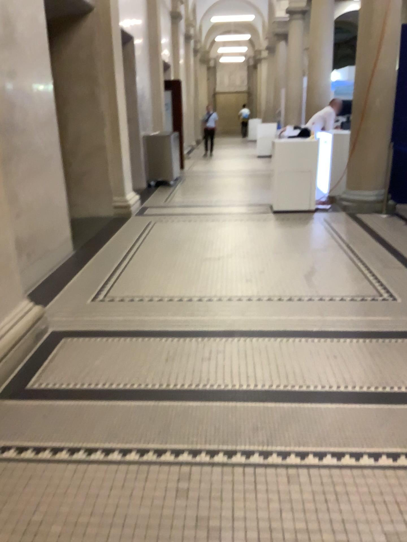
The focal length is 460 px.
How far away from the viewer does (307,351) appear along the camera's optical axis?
2846 mm

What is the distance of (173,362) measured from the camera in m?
2.76

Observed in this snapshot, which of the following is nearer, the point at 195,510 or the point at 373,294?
the point at 195,510

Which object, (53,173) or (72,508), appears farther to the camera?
(53,173)

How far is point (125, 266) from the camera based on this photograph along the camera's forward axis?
4.45m

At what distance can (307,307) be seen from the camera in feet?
11.4

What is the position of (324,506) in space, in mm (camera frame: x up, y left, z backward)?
(-909, -459, -1722)

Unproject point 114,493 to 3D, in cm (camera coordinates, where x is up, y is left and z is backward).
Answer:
(-90, 35, -180)

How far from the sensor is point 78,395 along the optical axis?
2.44 meters

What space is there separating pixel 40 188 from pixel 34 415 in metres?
2.44

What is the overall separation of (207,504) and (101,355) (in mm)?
1318

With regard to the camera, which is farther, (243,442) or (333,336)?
(333,336)

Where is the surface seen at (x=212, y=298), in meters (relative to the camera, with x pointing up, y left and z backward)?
(-0.27, -0.08, -3.69)

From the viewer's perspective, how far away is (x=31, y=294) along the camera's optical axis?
12.6 ft

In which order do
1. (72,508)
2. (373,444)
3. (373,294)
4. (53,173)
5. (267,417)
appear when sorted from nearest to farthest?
(72,508) < (373,444) < (267,417) < (373,294) < (53,173)

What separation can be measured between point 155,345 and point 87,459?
3.50ft

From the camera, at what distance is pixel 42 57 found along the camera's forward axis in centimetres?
415

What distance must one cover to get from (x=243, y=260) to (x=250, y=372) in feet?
6.79

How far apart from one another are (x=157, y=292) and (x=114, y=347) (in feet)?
3.14

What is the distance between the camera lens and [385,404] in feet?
7.57

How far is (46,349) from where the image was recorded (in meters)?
2.93

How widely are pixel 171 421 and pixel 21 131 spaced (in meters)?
2.75

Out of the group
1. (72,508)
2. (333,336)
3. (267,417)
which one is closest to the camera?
(72,508)
